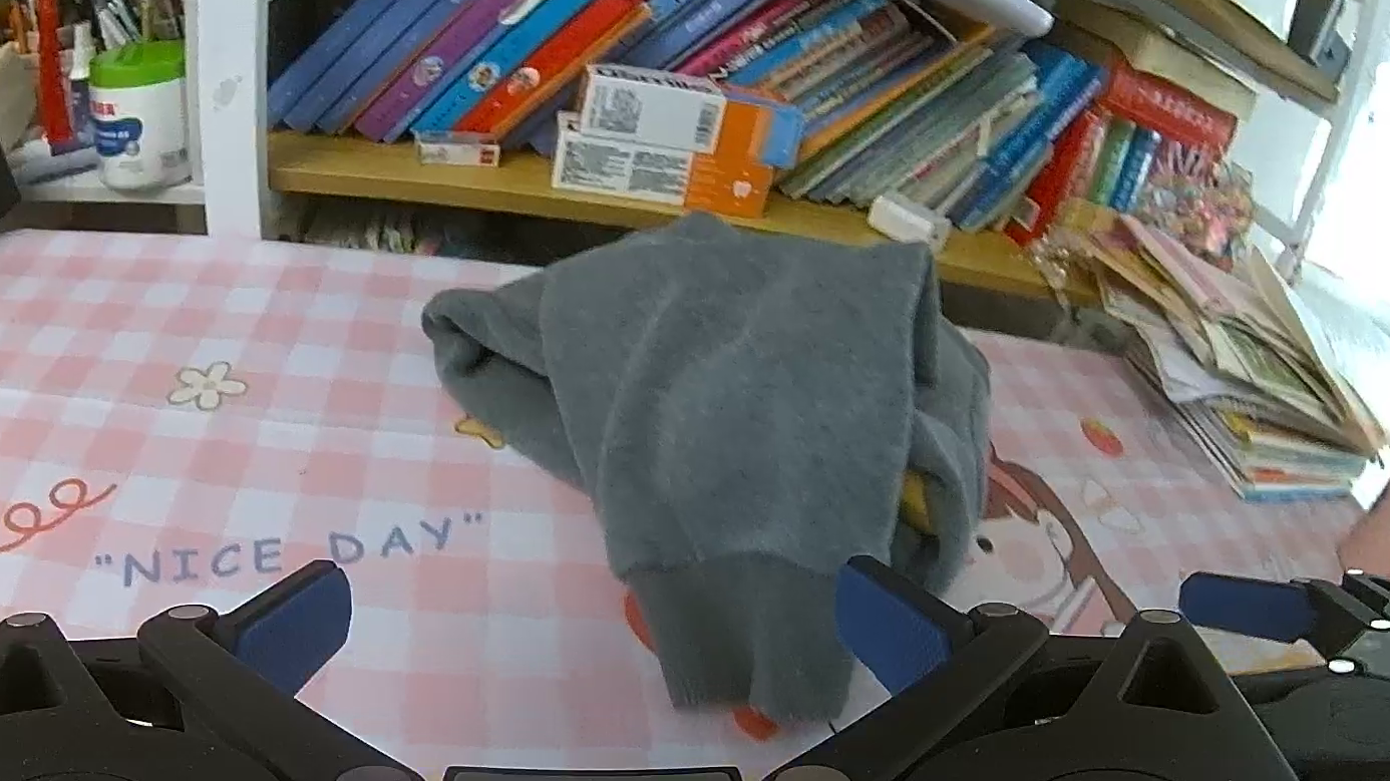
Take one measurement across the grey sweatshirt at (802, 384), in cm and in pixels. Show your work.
Actual size ≈ 14.8 cm
Edge pixels: (601, 531), (939, 286)
Apparent size = √((939 − 601)² + (531 − 286)²) = 417 px
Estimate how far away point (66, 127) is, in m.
0.41
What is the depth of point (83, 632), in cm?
20.6
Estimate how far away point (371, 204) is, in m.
0.53
